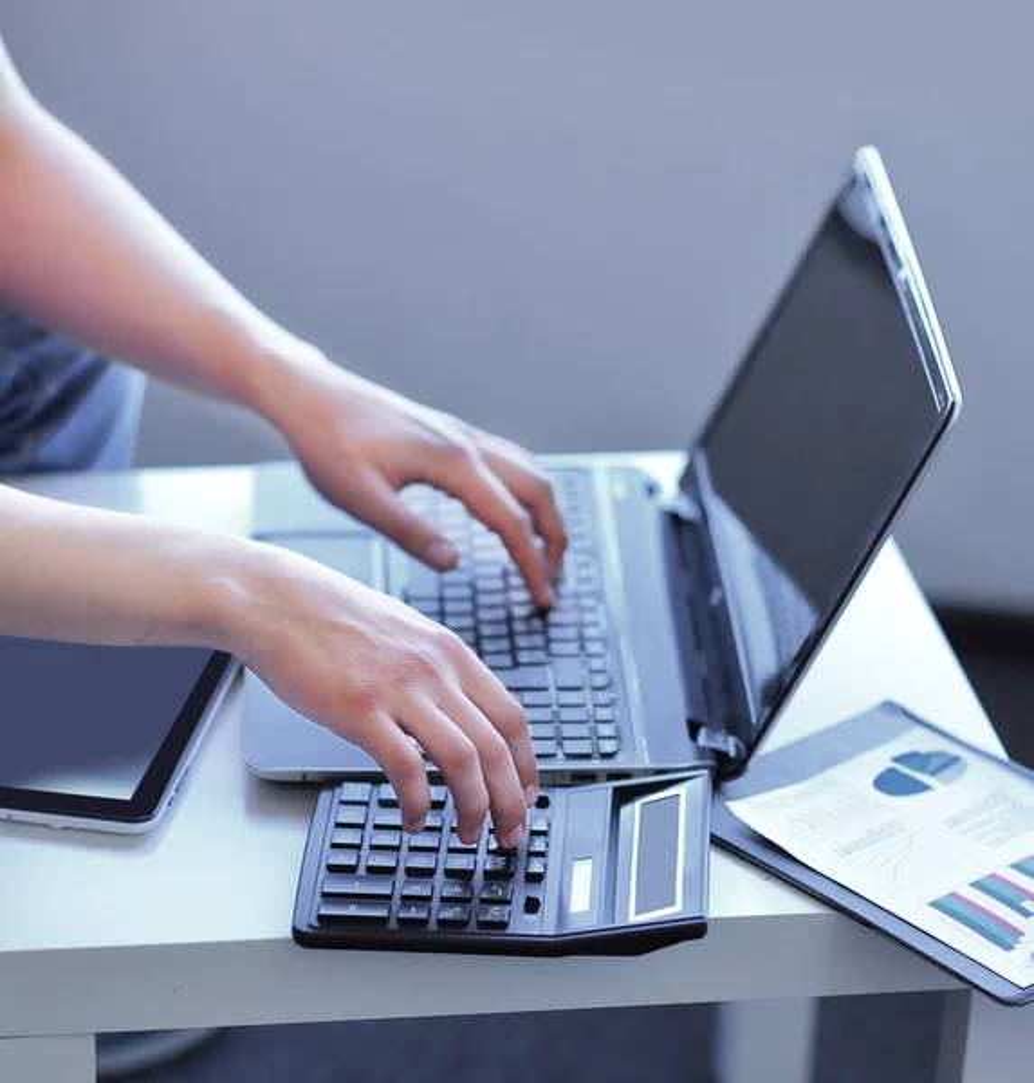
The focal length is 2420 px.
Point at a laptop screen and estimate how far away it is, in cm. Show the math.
Pixel: (816, 443)
Edges: (755, 717), (867, 204)
Apparent span = sqrt((867 - 755)**2 + (717 - 204)**2) = 525 px
Real span ~ 27.6 cm
Distance = focal length * real span / apparent span = 2420 * 27.6 / 525 = 127.2 cm
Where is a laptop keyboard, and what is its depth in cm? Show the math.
Pixel: (522, 632)
Edges: (428, 488), (612, 755)
Apparent span = sqrt((612 - 428)**2 + (755 - 488)**2) = 324 px
Real span ~ 17.1 cm
Distance = focal length * real span / apparent span = 2420 * 17.1 / 324 = 127.7 cm
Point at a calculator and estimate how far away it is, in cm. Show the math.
Pixel: (498, 888)
Edges: (300, 885), (704, 863)
Apparent span = sqrt((704 - 300)**2 + (885 - 863)**2) = 405 px
Real span ~ 18.2 cm
Distance = focal length * real span / apparent span = 2420 * 18.2 / 405 = 108.8 cm
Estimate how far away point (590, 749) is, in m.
1.165
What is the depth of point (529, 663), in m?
1.239
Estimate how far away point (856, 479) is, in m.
1.199
